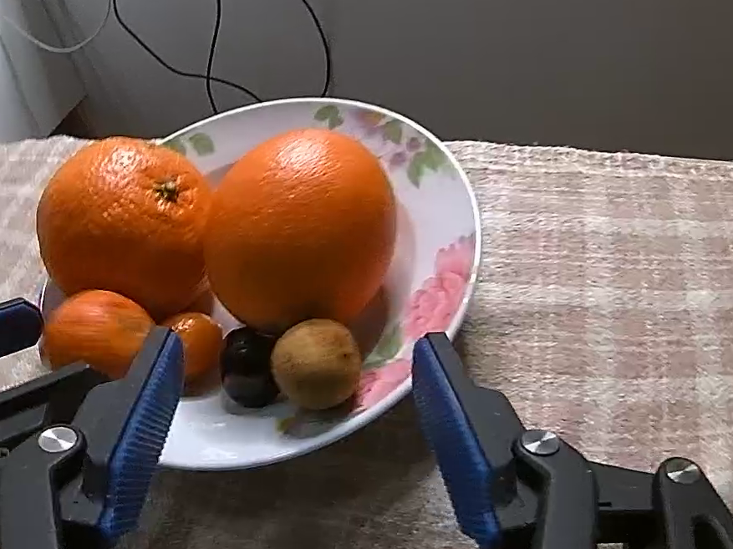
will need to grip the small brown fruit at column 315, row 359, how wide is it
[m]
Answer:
0.025
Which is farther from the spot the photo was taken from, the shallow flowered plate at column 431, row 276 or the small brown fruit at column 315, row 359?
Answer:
shallow flowered plate
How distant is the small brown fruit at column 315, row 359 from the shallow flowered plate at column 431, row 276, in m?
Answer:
0.056
